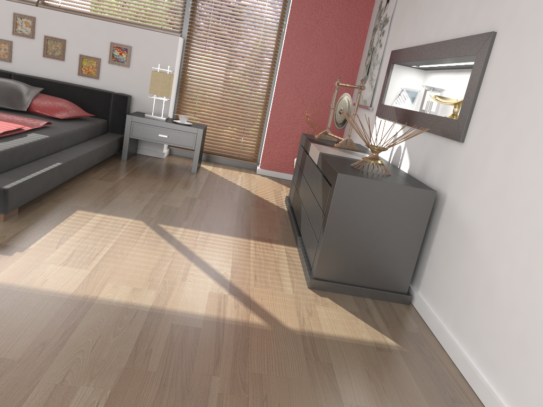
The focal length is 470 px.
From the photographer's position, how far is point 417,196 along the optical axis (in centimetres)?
230

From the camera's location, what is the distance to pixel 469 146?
2.19 metres

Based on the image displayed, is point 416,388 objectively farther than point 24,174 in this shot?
No

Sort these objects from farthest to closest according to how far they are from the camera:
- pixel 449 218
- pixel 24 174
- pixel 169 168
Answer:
pixel 169 168, pixel 24 174, pixel 449 218

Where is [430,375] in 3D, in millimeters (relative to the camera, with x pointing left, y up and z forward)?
(-616, -666, 1819)

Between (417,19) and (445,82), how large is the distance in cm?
49

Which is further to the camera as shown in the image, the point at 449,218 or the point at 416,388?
the point at 449,218

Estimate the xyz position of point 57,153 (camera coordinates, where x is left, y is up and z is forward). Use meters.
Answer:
(1.51, 0.35, 3.31)

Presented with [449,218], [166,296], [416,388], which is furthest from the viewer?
[449,218]

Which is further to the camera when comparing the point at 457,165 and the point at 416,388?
the point at 457,165

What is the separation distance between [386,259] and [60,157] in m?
2.28

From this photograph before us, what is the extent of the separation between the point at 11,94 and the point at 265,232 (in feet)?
8.11

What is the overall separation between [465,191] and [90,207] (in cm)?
216

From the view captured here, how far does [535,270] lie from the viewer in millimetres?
1579

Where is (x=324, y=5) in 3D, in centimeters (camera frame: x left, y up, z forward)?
(-51, 193, 459)

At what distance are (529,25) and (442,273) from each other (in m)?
1.12

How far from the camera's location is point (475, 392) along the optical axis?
1756 millimetres

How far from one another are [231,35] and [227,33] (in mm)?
46

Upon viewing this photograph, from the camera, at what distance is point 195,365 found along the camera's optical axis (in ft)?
5.20

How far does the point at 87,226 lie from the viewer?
261cm

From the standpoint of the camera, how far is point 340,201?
2293mm

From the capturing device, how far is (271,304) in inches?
84.0

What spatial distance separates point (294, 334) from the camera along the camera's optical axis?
1917 mm
